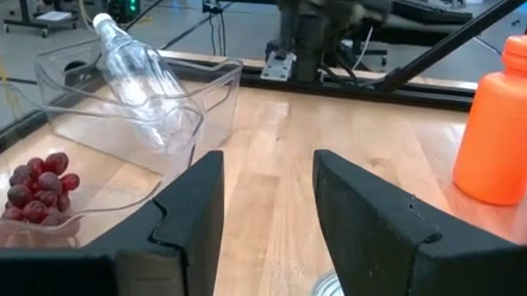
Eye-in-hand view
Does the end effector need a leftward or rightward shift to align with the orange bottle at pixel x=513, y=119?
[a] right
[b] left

[a] right

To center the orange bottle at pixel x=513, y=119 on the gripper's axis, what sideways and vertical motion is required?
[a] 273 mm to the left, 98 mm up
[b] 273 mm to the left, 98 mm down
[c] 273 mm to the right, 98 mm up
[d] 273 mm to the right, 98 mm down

[d] 273 mm to the right, 98 mm down

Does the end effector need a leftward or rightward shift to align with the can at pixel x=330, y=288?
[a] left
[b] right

[b] right

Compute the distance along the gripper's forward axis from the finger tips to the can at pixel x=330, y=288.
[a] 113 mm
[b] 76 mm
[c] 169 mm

[a] 113 mm

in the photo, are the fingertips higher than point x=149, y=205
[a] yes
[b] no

[a] yes

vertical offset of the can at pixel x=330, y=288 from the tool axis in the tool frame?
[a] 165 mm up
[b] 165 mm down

[b] 165 mm down

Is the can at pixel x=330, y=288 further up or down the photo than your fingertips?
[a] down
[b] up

[a] down

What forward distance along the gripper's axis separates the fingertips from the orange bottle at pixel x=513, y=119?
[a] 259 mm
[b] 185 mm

[a] 259 mm

